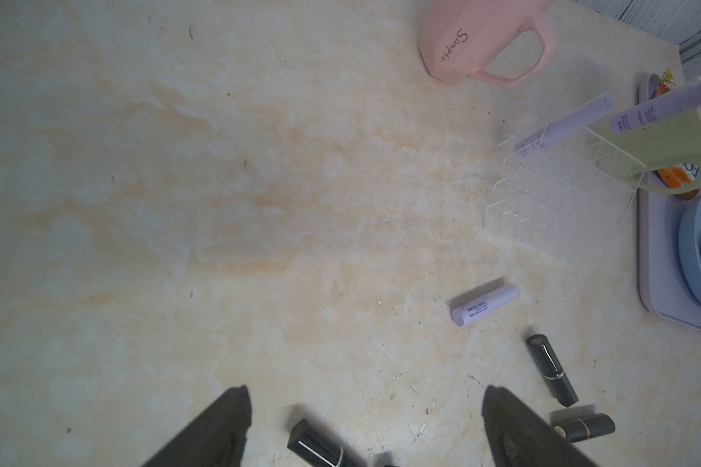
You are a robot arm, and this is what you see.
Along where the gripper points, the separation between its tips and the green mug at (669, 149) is 250 mm.
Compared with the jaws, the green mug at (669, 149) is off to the right.
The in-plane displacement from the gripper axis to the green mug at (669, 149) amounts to 353 mm right and 46 mm up.
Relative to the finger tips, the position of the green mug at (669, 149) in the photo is higher.
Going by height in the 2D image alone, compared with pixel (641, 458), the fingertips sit higher.
